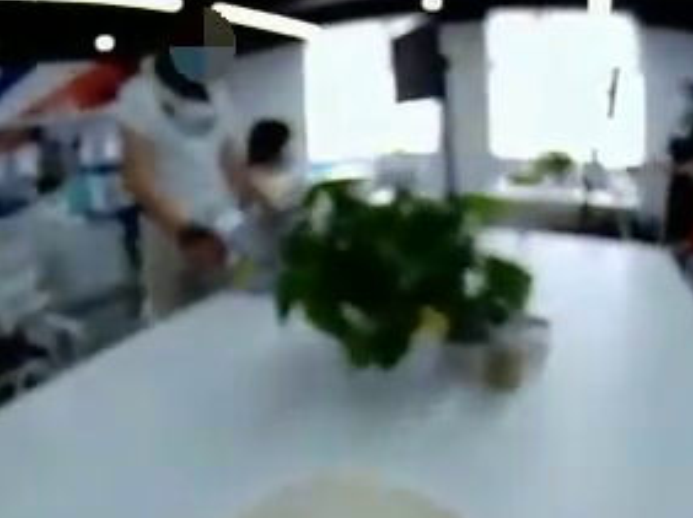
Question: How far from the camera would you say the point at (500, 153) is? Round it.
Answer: About 5.43 meters.

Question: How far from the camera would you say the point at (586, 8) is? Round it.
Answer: About 4.66 meters.

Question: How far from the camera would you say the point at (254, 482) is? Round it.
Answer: About 0.55 meters.

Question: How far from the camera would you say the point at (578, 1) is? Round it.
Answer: About 4.67 meters.

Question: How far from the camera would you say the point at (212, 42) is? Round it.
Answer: About 1.38 meters.

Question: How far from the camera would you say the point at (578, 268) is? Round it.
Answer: About 1.42 meters.

